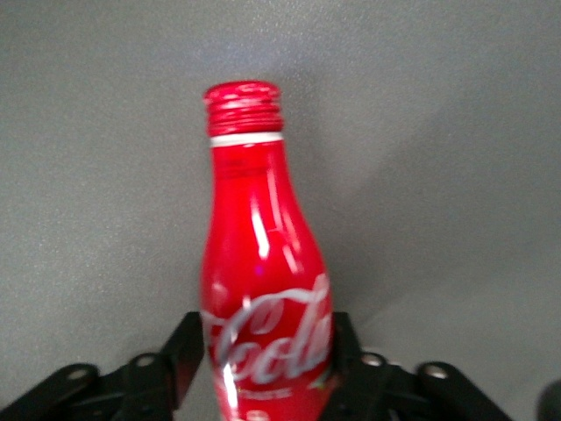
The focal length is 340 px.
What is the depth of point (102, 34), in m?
0.139
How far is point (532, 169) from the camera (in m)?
0.162
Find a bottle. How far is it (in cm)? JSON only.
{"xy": [266, 293], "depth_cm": 11.9}
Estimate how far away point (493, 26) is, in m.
0.150
